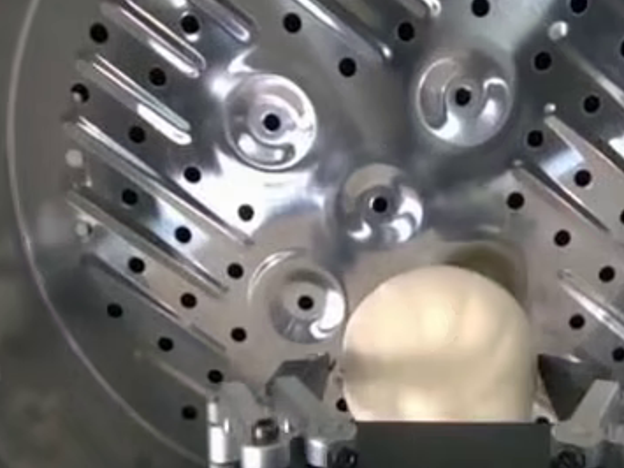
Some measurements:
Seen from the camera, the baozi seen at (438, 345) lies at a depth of 9.0 in.
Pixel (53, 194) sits 9.5 in from the camera.
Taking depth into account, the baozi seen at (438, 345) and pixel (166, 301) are 4.5 in apart.
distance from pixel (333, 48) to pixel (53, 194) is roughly 4.8 in
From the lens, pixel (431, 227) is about 8.8 in away.
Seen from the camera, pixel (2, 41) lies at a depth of 8.6 in.
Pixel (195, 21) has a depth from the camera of 8.6 in.
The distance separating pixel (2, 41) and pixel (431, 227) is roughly 6.5 in.
